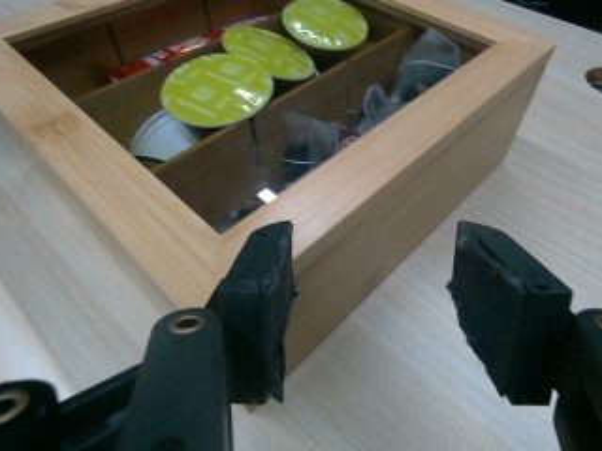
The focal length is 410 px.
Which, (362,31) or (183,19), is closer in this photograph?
(362,31)

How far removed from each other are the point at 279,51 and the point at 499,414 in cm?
21.9

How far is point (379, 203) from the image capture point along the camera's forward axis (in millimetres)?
153

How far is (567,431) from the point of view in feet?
0.205

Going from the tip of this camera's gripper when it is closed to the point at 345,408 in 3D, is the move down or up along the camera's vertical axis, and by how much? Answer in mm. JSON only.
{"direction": "down", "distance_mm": 75}

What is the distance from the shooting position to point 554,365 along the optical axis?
0.069m

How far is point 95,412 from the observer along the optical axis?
65mm

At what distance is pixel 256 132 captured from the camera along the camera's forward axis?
201 mm

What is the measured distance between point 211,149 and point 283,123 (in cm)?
4.3

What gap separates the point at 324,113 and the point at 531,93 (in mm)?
123

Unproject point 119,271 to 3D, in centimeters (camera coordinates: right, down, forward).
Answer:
(-9.9, 2.5, 23.4)

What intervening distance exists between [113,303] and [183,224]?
109mm

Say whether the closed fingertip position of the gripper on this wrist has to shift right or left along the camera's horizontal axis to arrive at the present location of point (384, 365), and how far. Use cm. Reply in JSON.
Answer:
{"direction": "right", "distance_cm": 2.1}

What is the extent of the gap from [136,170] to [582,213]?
10.04 inches

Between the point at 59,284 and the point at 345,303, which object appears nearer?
the point at 345,303

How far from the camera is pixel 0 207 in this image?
0.268m

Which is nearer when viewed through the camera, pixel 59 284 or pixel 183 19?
pixel 59 284

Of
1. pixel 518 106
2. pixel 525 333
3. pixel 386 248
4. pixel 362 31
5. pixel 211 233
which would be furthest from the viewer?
pixel 362 31

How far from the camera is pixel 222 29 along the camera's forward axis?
29.7cm

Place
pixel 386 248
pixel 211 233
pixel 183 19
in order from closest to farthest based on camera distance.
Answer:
pixel 211 233 < pixel 386 248 < pixel 183 19

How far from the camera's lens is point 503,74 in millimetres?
192

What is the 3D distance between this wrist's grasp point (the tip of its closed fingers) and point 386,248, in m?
0.084

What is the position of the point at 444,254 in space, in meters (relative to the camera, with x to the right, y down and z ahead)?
(0.083, 0.017, 0.229)

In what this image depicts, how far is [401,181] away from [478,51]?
0.395 ft

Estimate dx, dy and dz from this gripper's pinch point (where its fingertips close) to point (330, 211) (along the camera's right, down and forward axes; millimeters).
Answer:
(-9, -11, 29)

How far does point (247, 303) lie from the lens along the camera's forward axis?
7.2 cm

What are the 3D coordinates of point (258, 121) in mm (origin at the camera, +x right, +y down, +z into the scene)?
(-20, -50, 198)
